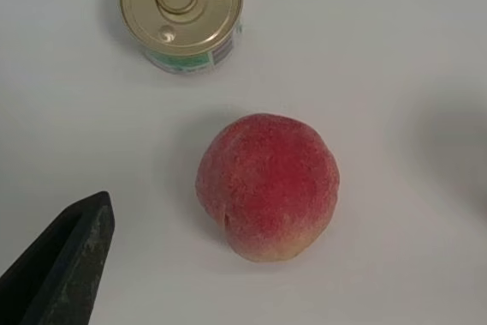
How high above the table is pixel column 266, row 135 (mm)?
Measured up from the table, pixel column 266, row 135 is at 69 mm.
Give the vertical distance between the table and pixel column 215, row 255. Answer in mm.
Pixel column 215, row 255 is 0 mm above the table.
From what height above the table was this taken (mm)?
The lens's height over the table is 318 mm.
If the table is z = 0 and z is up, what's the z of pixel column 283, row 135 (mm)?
Measured up from the table, pixel column 283, row 135 is at 68 mm.
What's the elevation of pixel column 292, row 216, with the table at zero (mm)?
Relative to the table, the height of pixel column 292, row 216 is 66 mm.
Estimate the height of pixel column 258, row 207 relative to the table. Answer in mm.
Relative to the table, the height of pixel column 258, row 207 is 73 mm.
